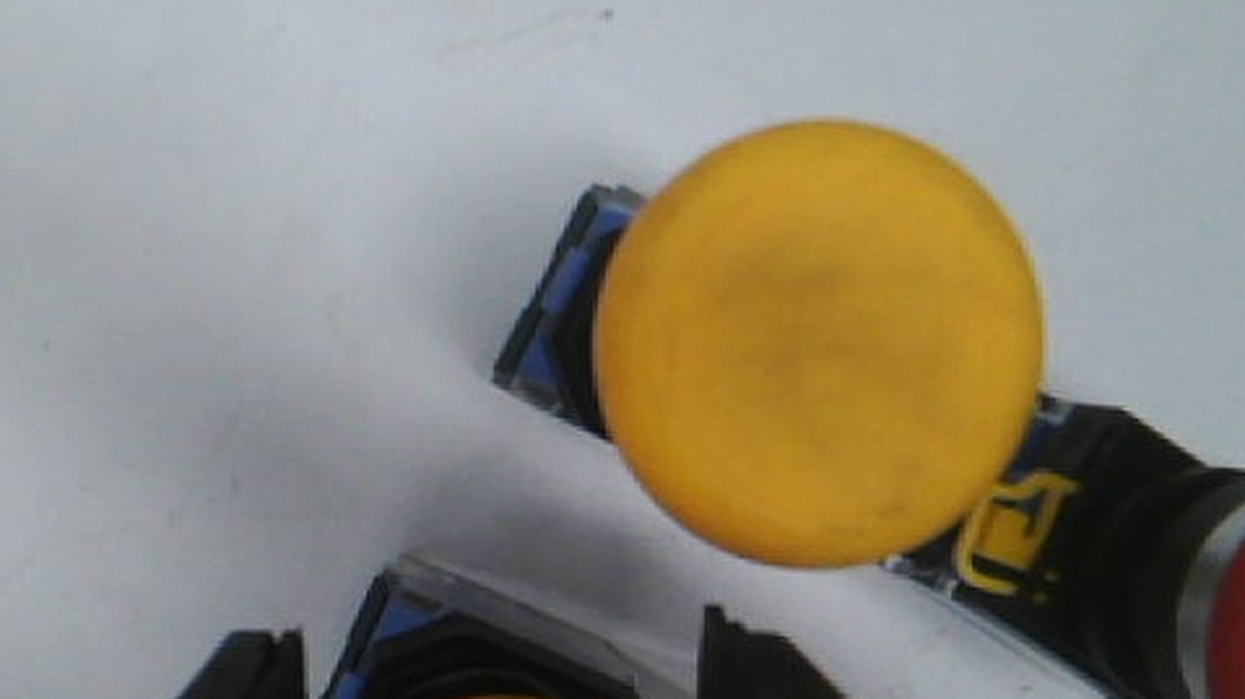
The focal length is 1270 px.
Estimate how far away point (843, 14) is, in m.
0.18
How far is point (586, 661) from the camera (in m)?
0.15
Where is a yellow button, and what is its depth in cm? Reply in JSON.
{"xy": [820, 328], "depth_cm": 10.6}
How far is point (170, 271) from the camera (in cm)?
17.4
